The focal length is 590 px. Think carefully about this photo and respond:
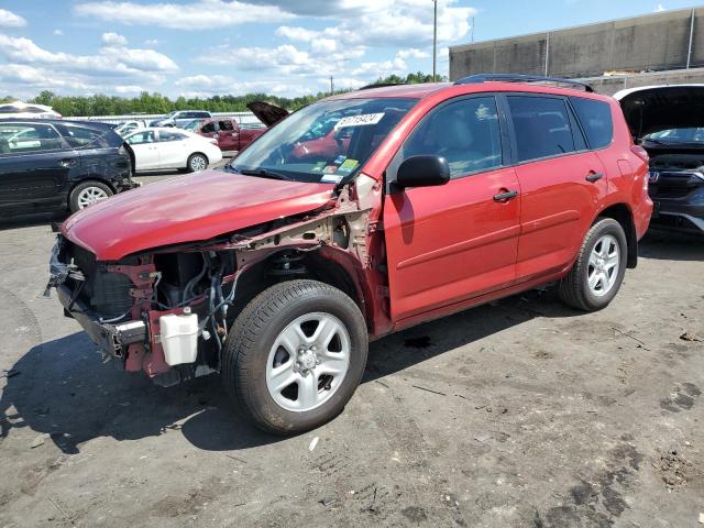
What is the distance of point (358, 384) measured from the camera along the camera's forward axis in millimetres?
3418

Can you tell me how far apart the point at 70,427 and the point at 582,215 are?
12.6 feet

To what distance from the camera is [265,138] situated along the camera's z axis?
15.0 feet

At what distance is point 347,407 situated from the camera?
3533 mm

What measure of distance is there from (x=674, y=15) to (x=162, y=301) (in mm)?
46619

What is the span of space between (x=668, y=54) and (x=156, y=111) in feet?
160

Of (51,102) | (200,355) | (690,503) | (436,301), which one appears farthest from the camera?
(51,102)

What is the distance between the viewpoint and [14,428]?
344 centimetres

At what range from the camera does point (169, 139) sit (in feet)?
58.1

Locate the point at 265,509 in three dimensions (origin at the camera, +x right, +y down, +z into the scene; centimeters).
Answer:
(-39, 110, 263)

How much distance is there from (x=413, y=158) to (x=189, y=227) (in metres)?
1.29

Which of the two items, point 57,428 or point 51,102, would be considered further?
point 51,102

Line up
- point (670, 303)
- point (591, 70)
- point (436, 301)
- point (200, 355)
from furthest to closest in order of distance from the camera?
point (591, 70) → point (670, 303) → point (436, 301) → point (200, 355)

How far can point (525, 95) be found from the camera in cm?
434

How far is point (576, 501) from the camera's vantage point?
8.66 feet

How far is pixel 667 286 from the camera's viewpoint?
19.1ft

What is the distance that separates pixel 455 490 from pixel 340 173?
1.81 m

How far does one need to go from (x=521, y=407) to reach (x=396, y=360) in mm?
1002

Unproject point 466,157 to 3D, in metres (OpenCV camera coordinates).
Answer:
(0.75, -0.70, 3.86)

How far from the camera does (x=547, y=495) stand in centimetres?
268

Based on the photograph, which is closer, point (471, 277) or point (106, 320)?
point (106, 320)

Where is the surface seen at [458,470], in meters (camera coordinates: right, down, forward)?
(0.52, 1.01, 2.88)

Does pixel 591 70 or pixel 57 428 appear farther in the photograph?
pixel 591 70
